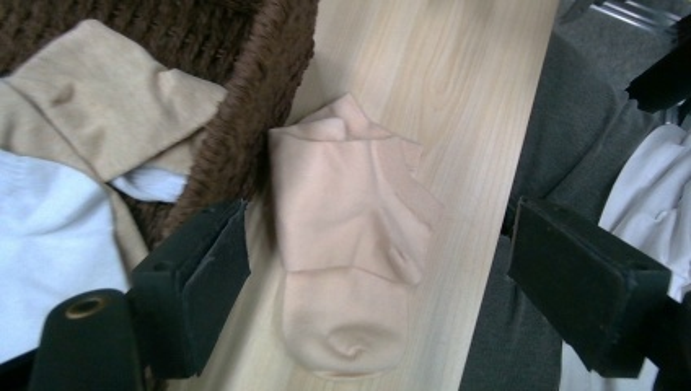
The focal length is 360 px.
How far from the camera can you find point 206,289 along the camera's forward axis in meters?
0.07

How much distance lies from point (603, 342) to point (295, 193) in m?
0.17

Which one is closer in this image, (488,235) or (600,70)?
(488,235)

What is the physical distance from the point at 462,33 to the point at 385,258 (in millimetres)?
182

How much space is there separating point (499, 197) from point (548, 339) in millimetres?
155

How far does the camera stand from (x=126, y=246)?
20.0cm

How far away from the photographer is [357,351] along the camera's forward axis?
22.6 centimetres

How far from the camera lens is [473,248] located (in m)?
0.25

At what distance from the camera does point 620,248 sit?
6.7cm

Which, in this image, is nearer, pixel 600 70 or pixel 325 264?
pixel 325 264

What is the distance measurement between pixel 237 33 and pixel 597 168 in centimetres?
34.6

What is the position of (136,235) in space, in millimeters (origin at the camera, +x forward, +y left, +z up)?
(203, 121, -23)

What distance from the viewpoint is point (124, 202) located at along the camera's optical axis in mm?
207

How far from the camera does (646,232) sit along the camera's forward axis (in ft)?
0.97

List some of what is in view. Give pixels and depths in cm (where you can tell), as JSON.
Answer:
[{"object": "basket", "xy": [269, 90]}, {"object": "beige sock", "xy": [98, 90], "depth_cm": 19.8}, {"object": "white cloth", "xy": [49, 237], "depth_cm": 19.1}]

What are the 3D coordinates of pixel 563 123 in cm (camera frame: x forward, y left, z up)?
(34.5, -21.3, 7.2)

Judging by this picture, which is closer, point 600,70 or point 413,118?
point 413,118

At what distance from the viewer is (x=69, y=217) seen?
0.19 meters
